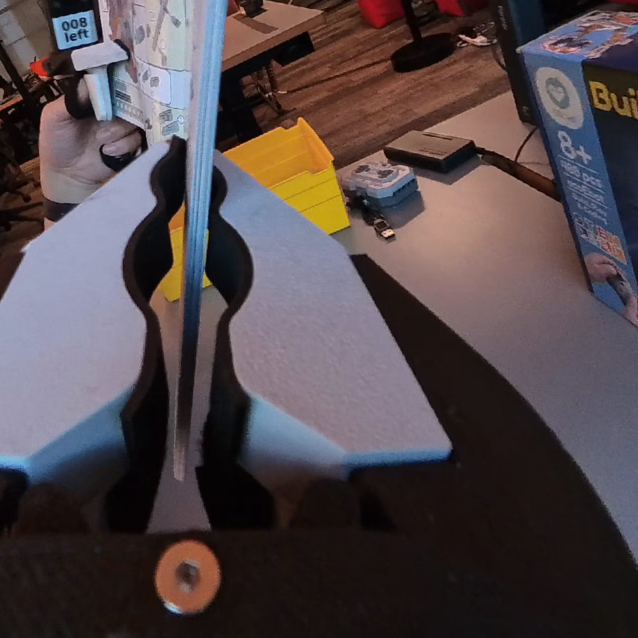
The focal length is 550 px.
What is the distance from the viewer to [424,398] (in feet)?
0.260

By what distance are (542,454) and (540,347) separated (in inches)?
17.26

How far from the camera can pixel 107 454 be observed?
0.071 m

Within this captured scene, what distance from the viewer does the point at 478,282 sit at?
573mm

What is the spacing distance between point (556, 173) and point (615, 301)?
110 mm

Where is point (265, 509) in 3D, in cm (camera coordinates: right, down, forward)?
(-4.5, 13.1, 43.9)

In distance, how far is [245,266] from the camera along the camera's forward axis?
9.3cm

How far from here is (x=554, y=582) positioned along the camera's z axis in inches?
2.62

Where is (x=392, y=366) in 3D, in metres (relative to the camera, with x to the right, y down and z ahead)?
(0.009, 0.005, 0.082)

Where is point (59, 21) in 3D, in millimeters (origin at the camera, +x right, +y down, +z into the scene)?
(-231, -266, 415)

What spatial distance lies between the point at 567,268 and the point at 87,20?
19.29 inches

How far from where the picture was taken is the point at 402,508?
0.069m

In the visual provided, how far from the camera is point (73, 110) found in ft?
1.281

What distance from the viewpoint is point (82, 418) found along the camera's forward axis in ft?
0.223

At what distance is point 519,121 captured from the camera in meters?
0.792
